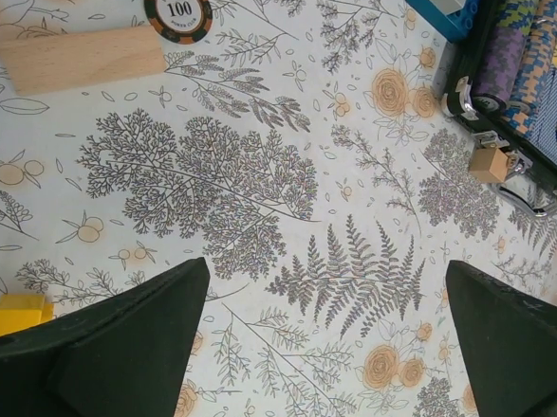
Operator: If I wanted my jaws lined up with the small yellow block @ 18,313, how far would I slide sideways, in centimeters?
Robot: Left 14.9 cm.
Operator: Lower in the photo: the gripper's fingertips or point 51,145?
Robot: The gripper's fingertips.
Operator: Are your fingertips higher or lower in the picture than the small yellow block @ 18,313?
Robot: Higher.
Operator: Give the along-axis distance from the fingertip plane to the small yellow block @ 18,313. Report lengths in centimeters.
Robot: 0.8 cm.
